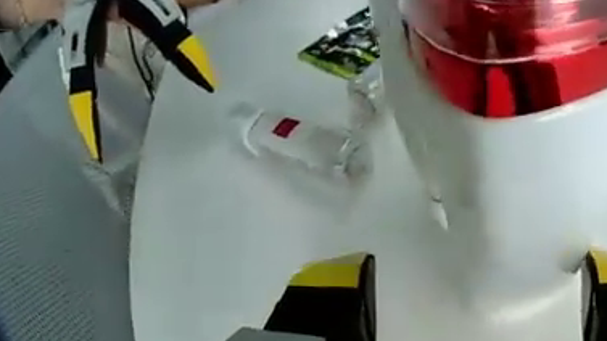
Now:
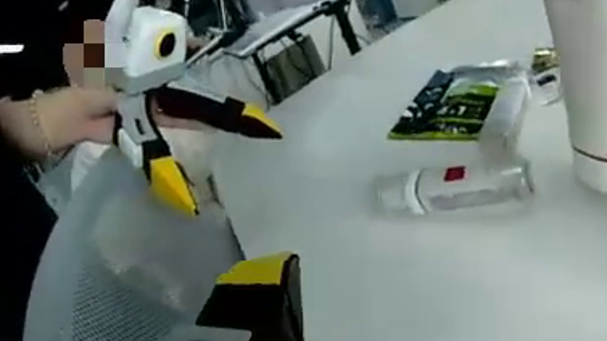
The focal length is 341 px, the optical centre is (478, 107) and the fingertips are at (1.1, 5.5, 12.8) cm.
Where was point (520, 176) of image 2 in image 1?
[344, 156]
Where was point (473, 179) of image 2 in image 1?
[294, 143]
